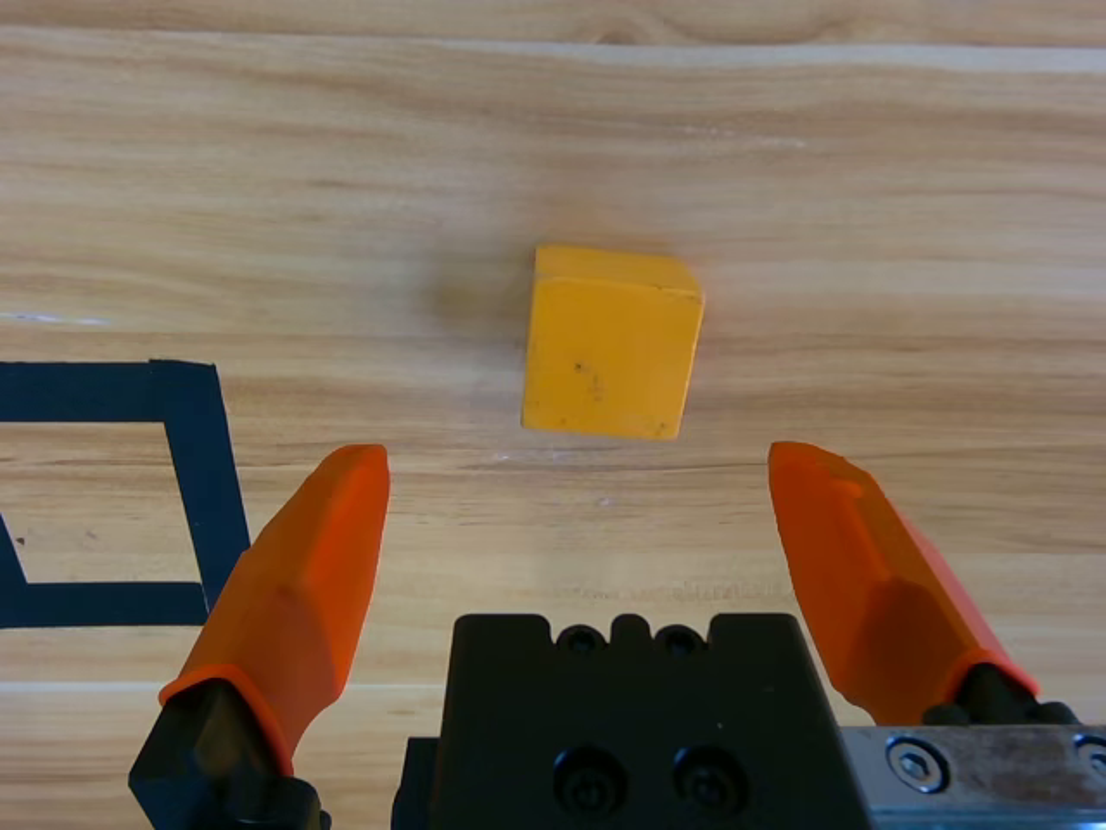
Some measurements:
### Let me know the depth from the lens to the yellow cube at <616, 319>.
160 mm

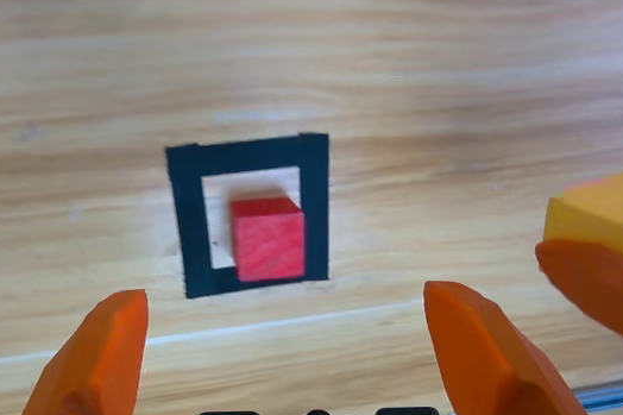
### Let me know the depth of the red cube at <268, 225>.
270 mm

